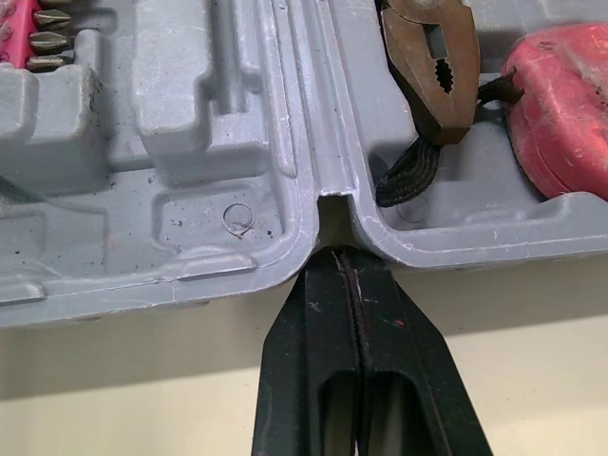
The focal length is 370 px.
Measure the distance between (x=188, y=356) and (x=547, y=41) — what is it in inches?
5.09

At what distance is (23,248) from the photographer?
0.098 meters

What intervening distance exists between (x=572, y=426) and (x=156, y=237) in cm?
12.4

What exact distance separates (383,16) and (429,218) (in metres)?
0.059

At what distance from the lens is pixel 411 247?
80mm

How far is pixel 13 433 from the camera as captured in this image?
0.303ft

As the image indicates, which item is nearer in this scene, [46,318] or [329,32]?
[46,318]

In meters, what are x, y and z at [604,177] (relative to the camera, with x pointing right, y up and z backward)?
(0.071, 0.012, -0.087)

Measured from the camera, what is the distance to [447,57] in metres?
0.096

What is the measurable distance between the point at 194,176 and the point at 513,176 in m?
0.091

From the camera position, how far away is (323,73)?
0.305ft

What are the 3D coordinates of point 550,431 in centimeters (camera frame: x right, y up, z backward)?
(6.6, -5.5, -9.8)

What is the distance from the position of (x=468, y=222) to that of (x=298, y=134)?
53 millimetres

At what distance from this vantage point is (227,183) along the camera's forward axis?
10.3cm

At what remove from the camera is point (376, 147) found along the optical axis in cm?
8.6

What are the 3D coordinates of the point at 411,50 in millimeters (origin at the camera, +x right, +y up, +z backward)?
(28, 46, -95)

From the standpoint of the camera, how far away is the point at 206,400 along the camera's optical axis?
0.097 meters

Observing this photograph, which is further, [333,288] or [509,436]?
[509,436]

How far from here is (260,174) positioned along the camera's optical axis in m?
0.098

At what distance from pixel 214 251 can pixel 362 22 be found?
72 millimetres

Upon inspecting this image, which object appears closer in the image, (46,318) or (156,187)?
(46,318)
